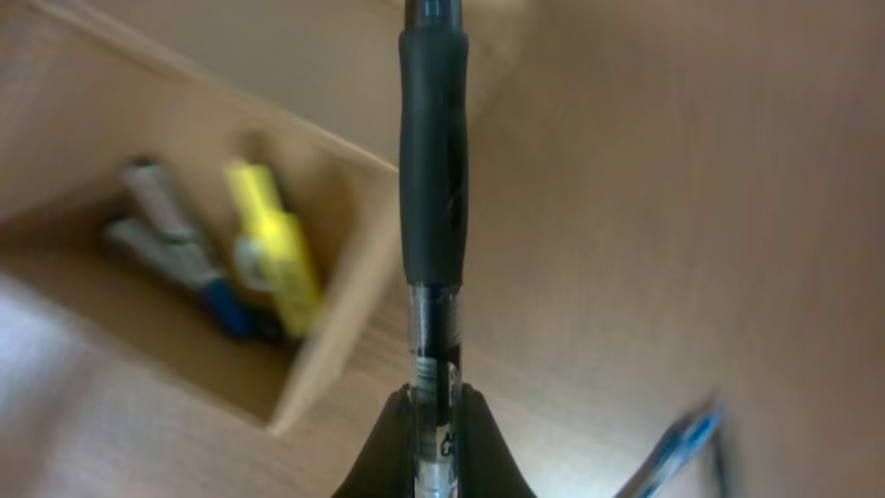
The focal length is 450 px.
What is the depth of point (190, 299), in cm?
29.4
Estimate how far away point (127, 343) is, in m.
0.215
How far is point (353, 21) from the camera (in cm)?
26.1
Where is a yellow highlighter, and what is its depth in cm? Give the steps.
Pixel: (271, 255)
Edges: (241, 163), (298, 336)
Apparent size = sqrt((298 - 241)^2 + (336 - 163)^2) = 182 px
True size ≈ 12.3 cm
Depth = focal length * true size / apparent size = 450 * 12.3 / 182 = 30.4 cm
